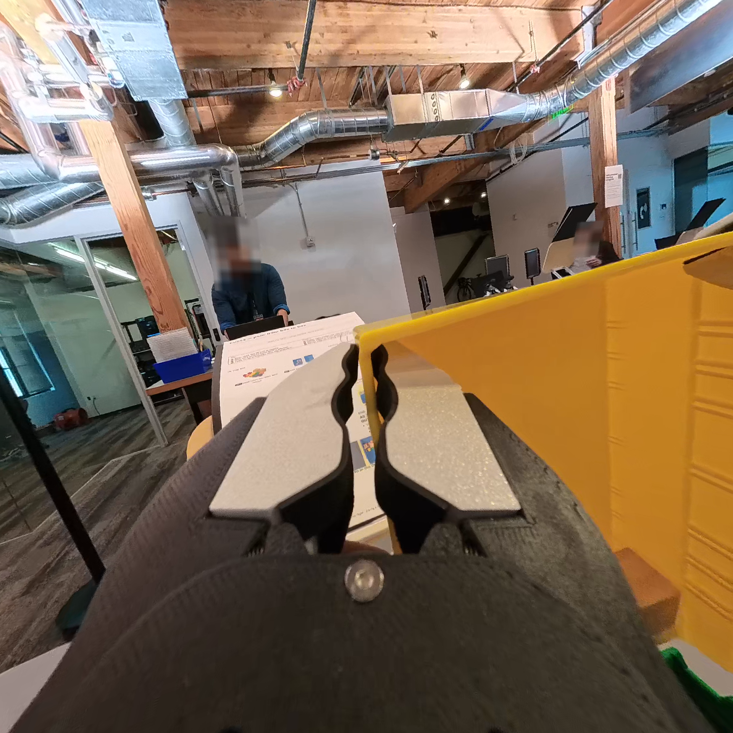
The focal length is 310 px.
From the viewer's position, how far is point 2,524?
102.23 inches

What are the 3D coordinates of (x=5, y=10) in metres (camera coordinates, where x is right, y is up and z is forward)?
(-1.802, 1.776, 1.534)

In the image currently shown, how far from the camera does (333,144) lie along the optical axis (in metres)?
4.141

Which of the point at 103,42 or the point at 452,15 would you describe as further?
the point at 452,15

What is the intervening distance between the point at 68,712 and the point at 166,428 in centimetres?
527.0

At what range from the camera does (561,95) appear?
132.09 inches

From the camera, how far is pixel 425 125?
3.104 meters

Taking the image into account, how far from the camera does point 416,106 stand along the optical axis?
299.8 centimetres

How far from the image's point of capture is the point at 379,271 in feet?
15.892

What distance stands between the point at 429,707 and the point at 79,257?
180.28 inches

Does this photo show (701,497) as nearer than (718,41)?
Yes

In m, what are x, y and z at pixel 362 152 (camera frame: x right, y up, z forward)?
(-0.056, 3.004, 4.325)

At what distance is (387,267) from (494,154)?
2.449 meters

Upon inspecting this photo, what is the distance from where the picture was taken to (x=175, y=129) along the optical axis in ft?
7.595

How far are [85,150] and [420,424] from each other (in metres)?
3.574

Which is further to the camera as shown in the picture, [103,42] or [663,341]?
[103,42]

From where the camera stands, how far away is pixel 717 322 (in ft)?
0.539
